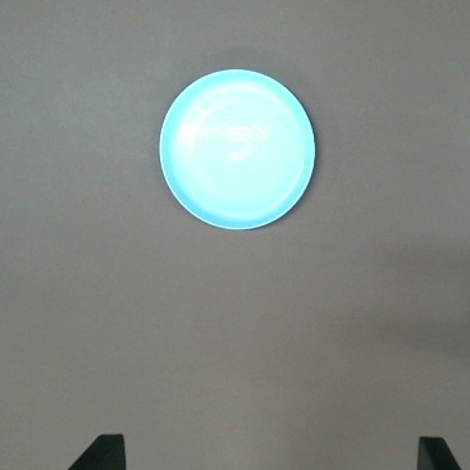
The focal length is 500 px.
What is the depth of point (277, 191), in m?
0.604
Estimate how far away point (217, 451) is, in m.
0.686
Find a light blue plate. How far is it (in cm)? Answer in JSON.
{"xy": [237, 144], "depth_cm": 59.3}
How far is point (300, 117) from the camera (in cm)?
58.1
